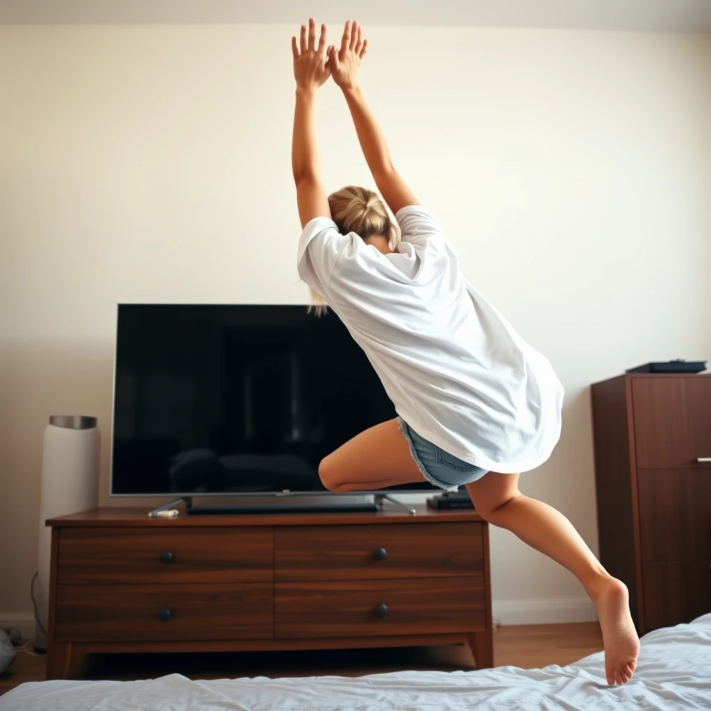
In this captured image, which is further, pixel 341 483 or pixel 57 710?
pixel 341 483

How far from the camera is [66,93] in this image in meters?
3.54

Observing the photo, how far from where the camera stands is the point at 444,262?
1569 millimetres

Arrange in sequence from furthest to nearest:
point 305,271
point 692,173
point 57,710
point 692,173 → point 305,271 → point 57,710

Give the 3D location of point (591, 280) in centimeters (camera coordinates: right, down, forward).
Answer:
(121, -38, 360)

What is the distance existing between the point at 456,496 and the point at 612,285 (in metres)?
1.45

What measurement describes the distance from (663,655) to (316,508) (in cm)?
164

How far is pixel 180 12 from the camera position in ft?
11.5

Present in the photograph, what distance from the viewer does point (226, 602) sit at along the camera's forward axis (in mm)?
2693

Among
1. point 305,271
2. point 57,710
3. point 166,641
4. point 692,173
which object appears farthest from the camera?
point 692,173

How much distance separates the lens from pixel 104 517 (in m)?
2.75

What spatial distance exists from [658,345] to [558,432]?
7.63ft

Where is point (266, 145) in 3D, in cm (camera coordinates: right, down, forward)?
(-45, -106, 356)

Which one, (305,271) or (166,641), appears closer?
(305,271)

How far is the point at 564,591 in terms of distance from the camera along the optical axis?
3.41 metres

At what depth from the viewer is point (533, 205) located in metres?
3.63

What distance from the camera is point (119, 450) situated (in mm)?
3031

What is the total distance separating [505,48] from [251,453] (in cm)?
246

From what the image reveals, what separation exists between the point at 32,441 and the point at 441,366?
2.57 m

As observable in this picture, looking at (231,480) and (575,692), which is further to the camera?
(231,480)

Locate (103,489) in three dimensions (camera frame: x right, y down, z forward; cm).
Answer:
(-119, 63, 332)

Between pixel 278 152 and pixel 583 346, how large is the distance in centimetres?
182

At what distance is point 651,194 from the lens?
12.1 ft
